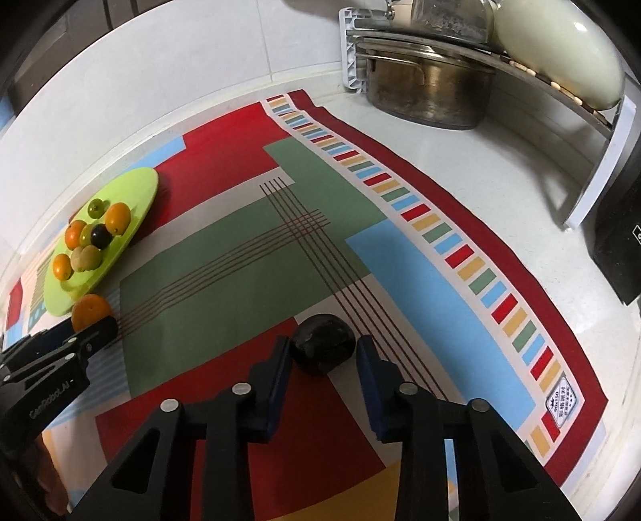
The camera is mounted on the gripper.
Which side of centre, left or right, is the only one the part of the plate at 134,188 is absent from? Return JSON.
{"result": "right"}
To retreat from the plate at 134,188, should a gripper at the image's centre head right or left in the picture? Return JSON.
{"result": "right"}
